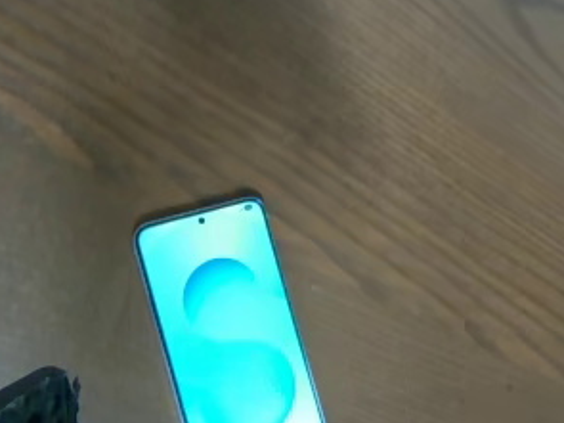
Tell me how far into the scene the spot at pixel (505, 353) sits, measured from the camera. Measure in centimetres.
About 39.8 centimetres
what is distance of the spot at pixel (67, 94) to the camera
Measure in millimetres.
About 315 millimetres
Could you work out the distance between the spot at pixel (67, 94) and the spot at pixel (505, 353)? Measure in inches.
About 12.0 inches
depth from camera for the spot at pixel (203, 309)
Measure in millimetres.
About 318 millimetres
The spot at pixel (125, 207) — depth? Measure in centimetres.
About 31.9 centimetres
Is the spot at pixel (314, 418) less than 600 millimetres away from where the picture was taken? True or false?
True
